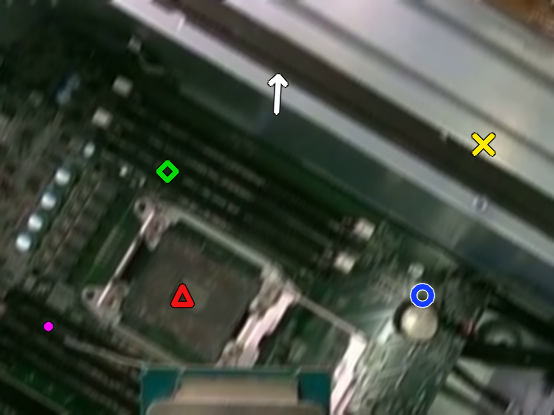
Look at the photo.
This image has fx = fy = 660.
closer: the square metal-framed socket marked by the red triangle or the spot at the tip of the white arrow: the spot at the tip of the white arrow
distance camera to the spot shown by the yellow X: 40.1 cm
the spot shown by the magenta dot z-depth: 34.2 cm
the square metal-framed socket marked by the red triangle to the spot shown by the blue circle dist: 13.1 cm
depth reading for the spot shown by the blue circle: 37.2 cm
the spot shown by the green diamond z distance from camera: 35.3 cm
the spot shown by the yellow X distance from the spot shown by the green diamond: 18.6 cm
